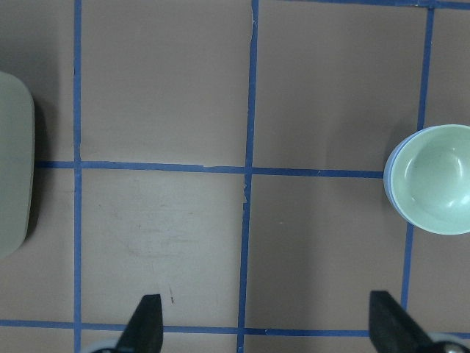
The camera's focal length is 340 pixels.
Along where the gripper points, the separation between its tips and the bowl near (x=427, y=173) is thirty-three centimetres.
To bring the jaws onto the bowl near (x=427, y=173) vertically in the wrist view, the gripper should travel three centimetres up.
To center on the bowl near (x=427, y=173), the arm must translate right.
